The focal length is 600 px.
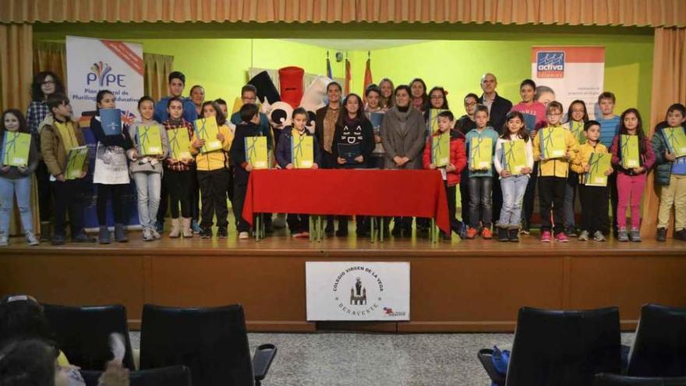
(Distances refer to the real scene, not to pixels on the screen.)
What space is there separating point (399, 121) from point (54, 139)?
295 cm

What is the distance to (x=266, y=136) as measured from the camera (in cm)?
539

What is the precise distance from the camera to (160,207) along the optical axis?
580 cm

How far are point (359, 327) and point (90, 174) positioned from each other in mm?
2891

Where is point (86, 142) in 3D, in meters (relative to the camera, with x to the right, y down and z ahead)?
(-2.42, -0.48, 5.66)

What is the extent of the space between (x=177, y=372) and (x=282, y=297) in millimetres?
2814

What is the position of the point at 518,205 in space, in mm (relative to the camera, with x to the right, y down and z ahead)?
(1493, 106, 5094)

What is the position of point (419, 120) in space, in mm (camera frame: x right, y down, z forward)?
(680, -648, 5363)

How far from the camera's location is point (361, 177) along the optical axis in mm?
4770

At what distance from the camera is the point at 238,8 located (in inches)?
218

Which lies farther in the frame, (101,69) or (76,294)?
(101,69)

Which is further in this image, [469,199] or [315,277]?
[469,199]

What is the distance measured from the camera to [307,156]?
5113 mm

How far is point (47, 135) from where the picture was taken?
498cm

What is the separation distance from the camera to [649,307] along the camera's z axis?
2557mm

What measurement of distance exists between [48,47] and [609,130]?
5.98m

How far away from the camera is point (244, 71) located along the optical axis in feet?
28.2

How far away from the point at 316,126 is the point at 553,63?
2.61 m

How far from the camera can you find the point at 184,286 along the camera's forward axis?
4656 mm

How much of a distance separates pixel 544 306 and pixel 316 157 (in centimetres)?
226
